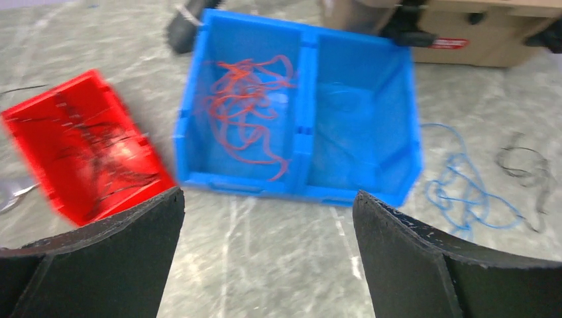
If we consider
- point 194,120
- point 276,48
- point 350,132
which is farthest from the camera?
point 350,132

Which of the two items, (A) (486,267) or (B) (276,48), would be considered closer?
(A) (486,267)

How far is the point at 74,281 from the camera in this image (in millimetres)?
69

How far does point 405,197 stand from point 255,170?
21.5 centimetres

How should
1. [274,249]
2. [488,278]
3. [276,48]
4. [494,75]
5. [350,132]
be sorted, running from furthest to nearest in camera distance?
1. [494,75]
2. [350,132]
3. [276,48]
4. [274,249]
5. [488,278]

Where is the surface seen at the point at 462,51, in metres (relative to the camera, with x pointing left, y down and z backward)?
(-0.337, -0.202, -0.521)

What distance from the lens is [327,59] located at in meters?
0.46

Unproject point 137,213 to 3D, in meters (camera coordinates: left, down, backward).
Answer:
(0.052, 0.019, -0.103)

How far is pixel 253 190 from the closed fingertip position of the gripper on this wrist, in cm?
24.5

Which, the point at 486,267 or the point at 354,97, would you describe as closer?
the point at 486,267

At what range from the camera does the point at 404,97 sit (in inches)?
15.86

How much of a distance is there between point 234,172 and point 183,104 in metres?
0.13

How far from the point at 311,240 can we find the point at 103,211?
0.29 metres

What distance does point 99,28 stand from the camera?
49.8 cm

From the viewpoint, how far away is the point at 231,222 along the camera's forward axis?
1.345 feet

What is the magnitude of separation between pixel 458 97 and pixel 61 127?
0.67 meters

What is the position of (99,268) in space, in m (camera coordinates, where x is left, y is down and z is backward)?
(0.050, 0.030, -0.079)

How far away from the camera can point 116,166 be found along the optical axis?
0.41 meters

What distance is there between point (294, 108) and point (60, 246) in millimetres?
328

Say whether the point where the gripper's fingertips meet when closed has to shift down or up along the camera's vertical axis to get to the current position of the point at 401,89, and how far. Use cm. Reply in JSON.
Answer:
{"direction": "up", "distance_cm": 12.0}

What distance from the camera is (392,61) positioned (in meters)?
0.44

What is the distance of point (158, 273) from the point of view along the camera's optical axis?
0.12 m

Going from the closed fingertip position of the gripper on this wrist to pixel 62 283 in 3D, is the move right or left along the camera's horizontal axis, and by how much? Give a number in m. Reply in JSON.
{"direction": "left", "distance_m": 0.044}

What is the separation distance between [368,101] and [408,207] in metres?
0.20

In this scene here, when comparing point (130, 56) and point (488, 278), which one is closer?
point (488, 278)

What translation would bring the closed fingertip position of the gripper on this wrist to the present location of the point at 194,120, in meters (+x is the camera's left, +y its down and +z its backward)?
(0.103, -0.068, -0.215)

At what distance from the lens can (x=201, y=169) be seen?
42.7 cm
